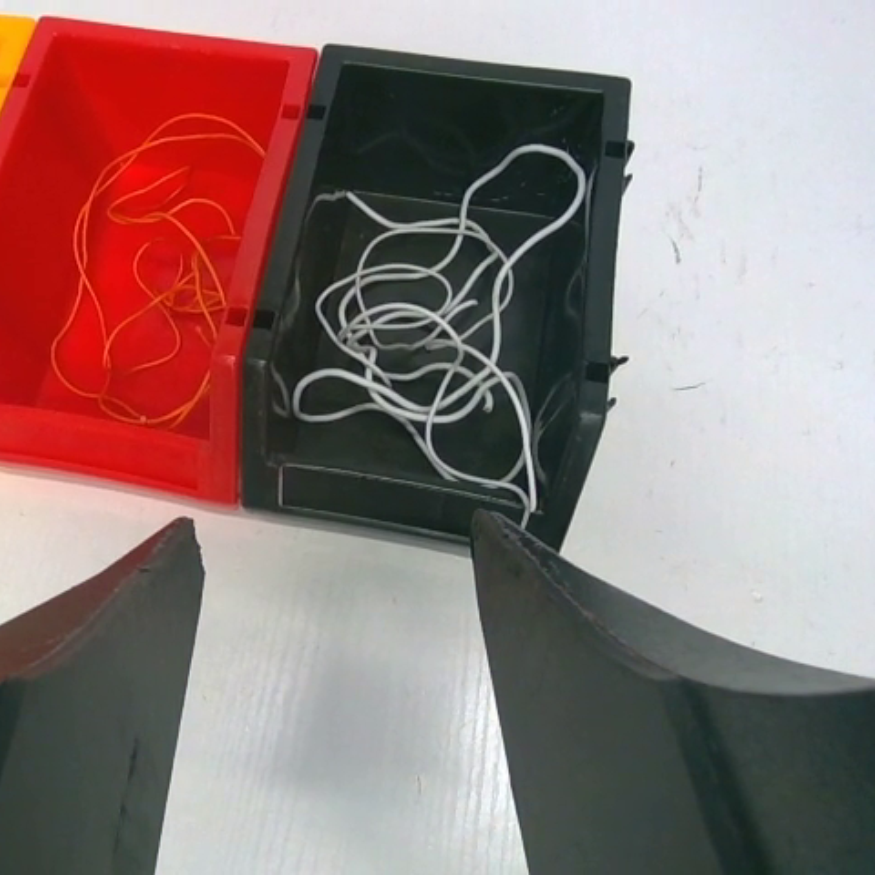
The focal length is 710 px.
How far ahead of the fingertips is the black bin at pixel (360, 494), measured along the gripper's pointing direction? A rough figure will do.
Answer: 3 inches
